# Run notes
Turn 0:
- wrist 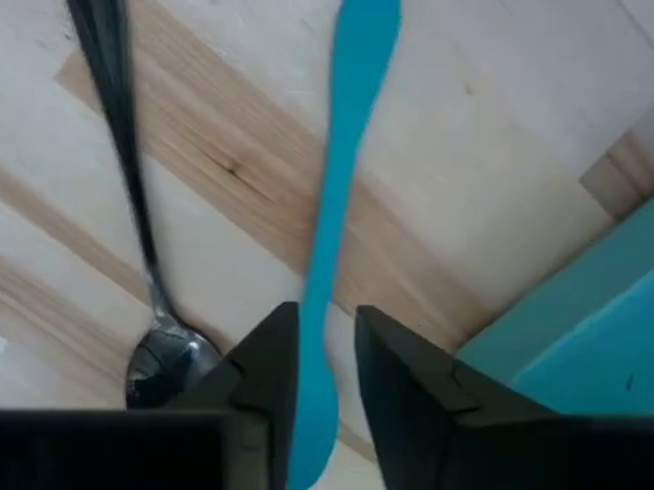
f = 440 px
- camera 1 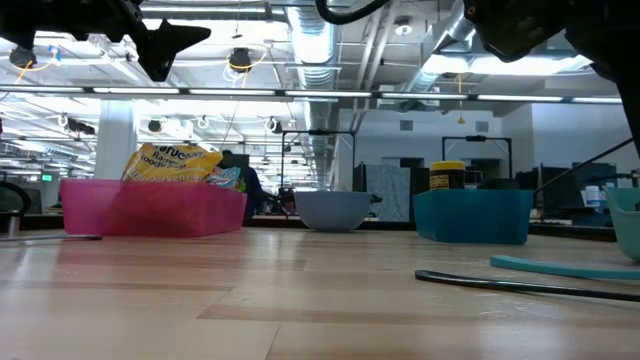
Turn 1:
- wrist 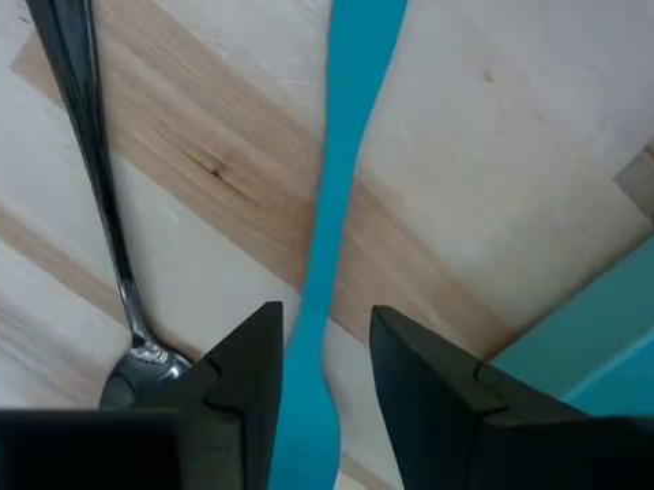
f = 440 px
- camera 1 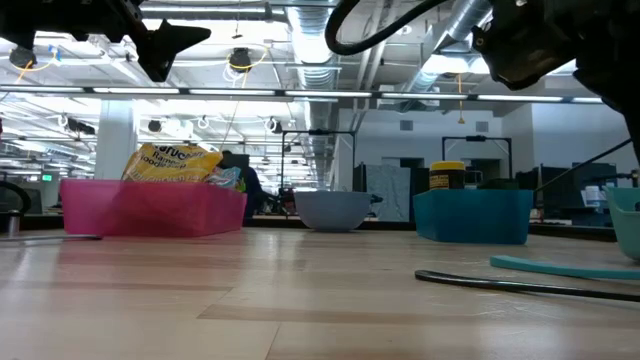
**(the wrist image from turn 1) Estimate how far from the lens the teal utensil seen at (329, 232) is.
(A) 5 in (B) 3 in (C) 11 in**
A

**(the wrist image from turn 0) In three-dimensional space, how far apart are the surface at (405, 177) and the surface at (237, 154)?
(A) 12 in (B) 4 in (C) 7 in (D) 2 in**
D

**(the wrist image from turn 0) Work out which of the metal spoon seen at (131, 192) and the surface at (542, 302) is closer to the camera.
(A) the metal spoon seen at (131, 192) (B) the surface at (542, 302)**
A

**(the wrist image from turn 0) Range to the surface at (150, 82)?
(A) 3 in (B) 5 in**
B

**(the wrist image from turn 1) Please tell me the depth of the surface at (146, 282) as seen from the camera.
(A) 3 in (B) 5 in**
B

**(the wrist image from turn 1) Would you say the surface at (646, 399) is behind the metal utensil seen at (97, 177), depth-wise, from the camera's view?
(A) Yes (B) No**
A

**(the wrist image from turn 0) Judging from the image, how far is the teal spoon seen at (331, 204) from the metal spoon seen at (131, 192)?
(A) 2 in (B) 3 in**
B

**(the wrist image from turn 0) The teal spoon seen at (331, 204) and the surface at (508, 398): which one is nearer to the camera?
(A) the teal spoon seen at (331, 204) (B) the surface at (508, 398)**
B

